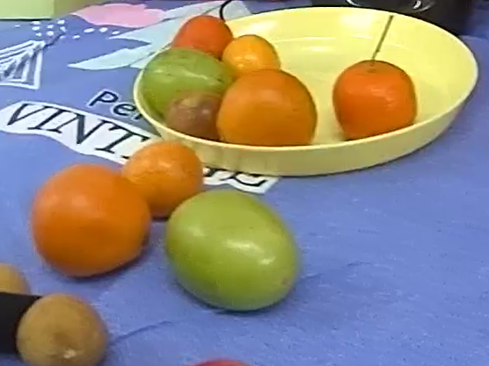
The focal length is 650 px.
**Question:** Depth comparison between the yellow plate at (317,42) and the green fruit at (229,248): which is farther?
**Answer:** The yellow plate.

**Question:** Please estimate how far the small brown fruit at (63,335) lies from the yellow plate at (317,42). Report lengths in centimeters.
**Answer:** Approximately 29.4 cm.

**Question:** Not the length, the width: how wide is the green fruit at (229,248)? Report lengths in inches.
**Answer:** Approximately 1.6 in.

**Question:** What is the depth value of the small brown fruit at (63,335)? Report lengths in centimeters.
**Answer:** Approximately 18.2 cm.

